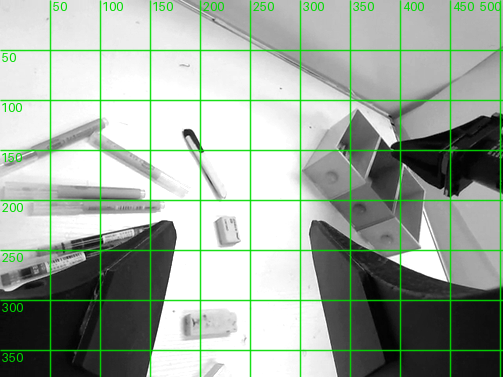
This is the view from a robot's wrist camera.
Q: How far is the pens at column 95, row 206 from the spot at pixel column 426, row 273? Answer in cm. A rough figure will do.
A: Estimated: 64 cm.
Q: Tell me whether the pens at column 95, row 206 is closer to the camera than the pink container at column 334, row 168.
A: Yes.
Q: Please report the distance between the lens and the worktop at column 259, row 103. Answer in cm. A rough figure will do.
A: Roughly 53 cm.
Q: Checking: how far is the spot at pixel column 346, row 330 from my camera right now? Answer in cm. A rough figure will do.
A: Roughly 9 cm.
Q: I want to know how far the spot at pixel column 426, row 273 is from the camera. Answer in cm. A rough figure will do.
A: Its depth is about 64 cm.
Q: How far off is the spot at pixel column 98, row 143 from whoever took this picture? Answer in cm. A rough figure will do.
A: That's 32 cm.
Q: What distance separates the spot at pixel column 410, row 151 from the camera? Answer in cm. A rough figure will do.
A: 43 cm.
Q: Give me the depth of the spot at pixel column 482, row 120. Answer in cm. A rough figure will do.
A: Approximately 40 cm.
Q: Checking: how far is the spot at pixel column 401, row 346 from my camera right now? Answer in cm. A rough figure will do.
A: About 6 cm.
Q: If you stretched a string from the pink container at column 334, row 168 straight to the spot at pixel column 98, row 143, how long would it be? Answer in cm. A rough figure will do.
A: Best guess: 34 cm.
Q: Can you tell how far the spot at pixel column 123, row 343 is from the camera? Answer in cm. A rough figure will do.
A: I'd estimate 9 cm.
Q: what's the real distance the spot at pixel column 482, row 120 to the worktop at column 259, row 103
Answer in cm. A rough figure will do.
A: It comes to 32 cm.
